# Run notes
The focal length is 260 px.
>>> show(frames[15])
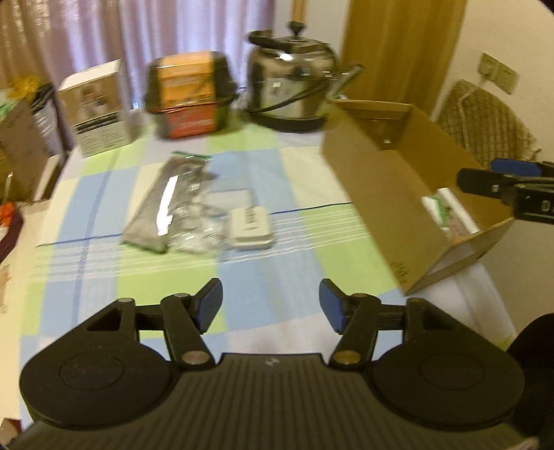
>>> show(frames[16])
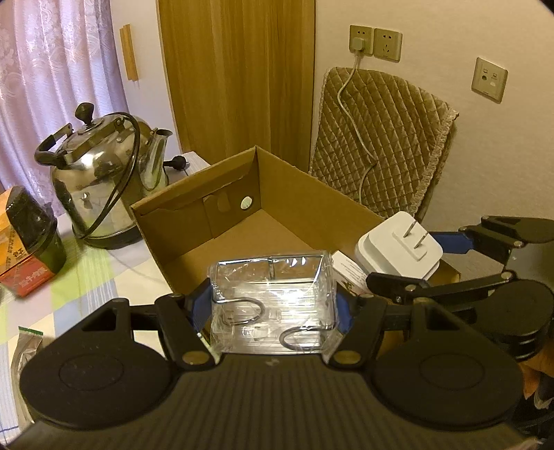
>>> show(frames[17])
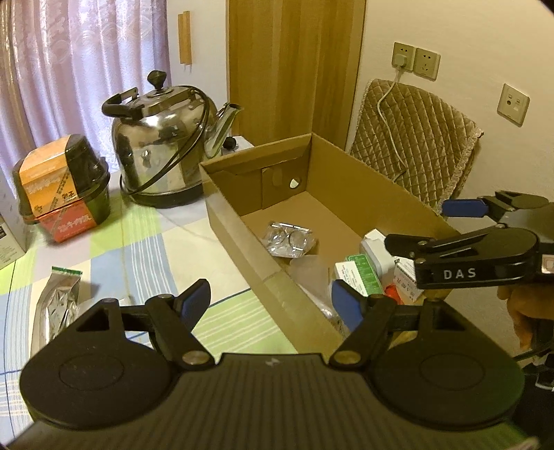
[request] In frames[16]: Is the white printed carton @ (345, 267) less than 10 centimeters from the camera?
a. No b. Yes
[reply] a.
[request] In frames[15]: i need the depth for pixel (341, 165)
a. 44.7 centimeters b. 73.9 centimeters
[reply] a.
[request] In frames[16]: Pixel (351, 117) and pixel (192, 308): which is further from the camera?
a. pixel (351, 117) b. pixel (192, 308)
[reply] a.
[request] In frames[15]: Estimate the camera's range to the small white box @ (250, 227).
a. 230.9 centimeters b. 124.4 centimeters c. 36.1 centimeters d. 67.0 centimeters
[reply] c.
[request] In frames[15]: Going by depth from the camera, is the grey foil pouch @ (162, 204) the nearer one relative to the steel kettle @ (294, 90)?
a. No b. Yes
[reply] b.
